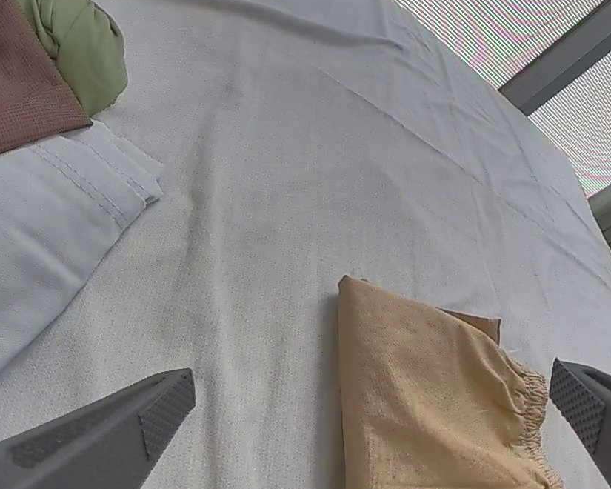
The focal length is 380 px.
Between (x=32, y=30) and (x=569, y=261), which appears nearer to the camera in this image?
(x=32, y=30)

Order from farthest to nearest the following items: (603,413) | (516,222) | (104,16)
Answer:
(516,222) → (104,16) → (603,413)

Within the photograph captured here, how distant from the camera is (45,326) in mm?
202

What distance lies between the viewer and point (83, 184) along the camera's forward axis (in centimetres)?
22.3

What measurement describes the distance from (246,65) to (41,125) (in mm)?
249

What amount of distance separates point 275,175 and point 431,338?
0.202 meters

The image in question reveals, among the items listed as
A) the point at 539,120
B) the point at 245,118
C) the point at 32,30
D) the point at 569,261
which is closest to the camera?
the point at 32,30

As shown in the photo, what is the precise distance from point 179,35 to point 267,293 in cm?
28.1

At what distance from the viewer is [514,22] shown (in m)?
1.054

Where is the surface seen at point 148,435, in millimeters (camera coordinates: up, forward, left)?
(-42, 80, 35)

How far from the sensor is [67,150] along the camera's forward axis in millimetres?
223

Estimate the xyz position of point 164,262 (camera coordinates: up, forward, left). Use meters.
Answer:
(-0.014, 0.265, 0.097)

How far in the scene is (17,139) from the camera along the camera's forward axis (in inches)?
7.78

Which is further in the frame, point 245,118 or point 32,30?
point 245,118

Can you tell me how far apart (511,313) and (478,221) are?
151 mm

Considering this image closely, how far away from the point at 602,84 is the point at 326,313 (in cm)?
146.9

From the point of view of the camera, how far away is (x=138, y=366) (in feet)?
0.746

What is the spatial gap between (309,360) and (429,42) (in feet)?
3.147

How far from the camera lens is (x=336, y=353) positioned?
0.310 m

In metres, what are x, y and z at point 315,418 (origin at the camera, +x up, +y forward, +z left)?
(-0.128, 0.274, -0.005)

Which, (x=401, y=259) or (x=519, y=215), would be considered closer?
(x=401, y=259)

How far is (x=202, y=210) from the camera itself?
0.298 m

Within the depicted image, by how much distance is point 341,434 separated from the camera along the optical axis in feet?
0.912
